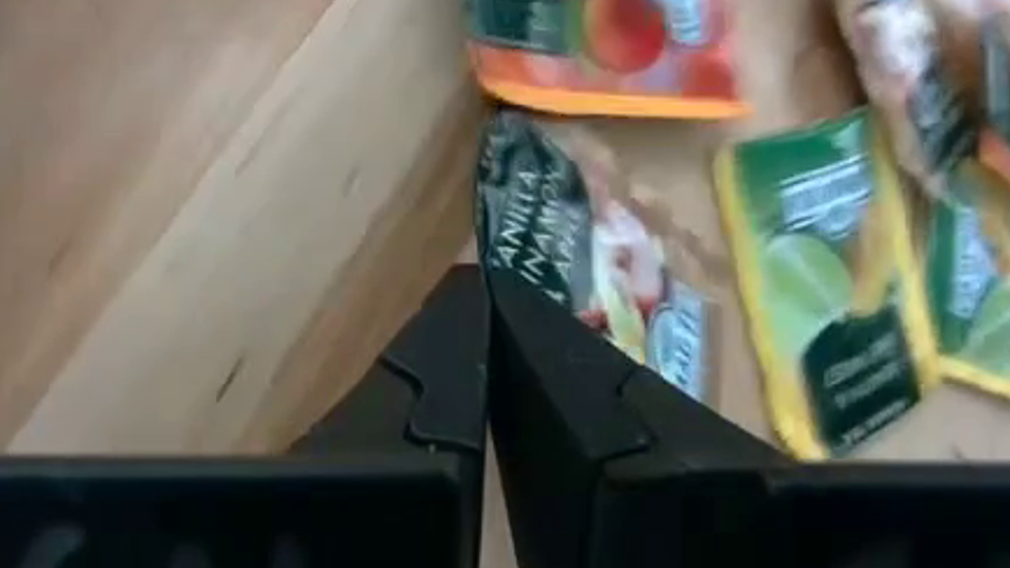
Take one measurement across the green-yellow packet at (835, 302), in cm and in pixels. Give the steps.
Real size ≈ 7.5 cm
Opposite edges: (796, 132), (867, 438)
Apparent size = √((867 - 796)² + (438 - 132)²) = 314 px
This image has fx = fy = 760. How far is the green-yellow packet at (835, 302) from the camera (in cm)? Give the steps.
Distance from the camera = focal length × real size / apparent size = 760 × 7.5 / 314 = 18.2 cm
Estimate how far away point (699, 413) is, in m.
0.07
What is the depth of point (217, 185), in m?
0.11
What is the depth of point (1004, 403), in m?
0.22
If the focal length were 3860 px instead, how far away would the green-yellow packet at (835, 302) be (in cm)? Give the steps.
Distance from the camera = focal length × real size / apparent size = 3860 × 7.5 / 314 = 92.2 cm
